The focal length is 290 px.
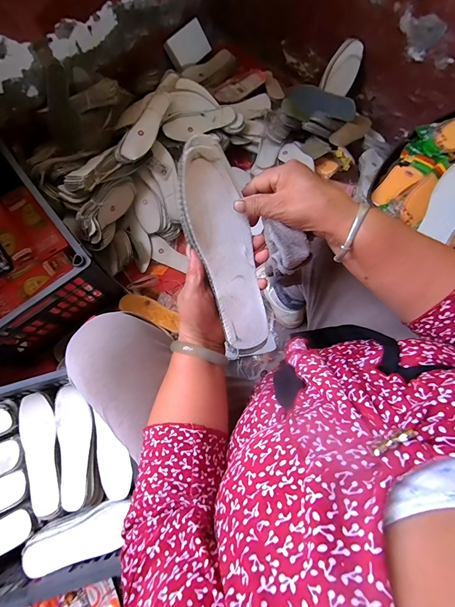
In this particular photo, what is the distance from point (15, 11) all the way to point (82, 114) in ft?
0.74

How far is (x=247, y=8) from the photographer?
1.03 meters

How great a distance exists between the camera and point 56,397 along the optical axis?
1.936 ft

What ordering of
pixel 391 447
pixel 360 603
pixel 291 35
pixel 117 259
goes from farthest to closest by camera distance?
1. pixel 291 35
2. pixel 117 259
3. pixel 391 447
4. pixel 360 603

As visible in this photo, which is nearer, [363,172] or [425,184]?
[425,184]

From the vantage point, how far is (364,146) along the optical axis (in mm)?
936

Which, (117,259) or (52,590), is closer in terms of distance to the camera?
(52,590)

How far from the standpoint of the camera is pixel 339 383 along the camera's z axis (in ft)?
0.85

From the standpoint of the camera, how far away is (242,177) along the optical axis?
938 millimetres

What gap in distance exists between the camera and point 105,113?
0.88m

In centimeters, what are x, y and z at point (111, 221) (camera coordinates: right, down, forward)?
(-31.4, -22.2, 79.7)

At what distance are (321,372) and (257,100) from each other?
3.175ft

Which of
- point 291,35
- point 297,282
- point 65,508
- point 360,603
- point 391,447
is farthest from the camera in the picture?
point 291,35

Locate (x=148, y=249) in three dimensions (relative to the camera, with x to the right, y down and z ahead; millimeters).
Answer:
(-235, -159, 872)

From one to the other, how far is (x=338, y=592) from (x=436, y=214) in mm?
654

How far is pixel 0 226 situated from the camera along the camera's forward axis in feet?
2.80

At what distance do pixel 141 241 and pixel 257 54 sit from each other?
0.91 meters

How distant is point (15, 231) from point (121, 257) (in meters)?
0.32

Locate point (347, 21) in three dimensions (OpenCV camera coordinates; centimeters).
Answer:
(35.3, -82.9, 86.4)

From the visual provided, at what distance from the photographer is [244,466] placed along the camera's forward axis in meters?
0.24

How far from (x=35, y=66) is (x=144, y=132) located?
0.33m

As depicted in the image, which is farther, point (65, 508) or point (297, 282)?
point (65, 508)

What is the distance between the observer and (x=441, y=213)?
583 millimetres
